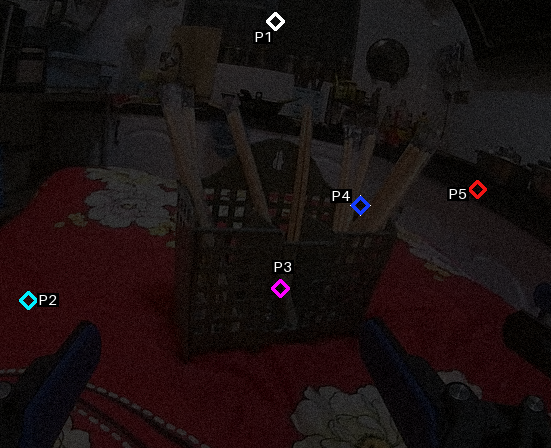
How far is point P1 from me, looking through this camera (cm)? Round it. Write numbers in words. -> one hundred eighty-four centimetres
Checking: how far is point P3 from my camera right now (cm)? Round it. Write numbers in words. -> twenty-four centimetres
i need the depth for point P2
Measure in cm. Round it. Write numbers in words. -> twenty-two centimetres
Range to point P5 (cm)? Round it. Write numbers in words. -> sixty-six centimetres
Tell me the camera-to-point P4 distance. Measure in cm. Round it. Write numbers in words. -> thirty-one centimetres
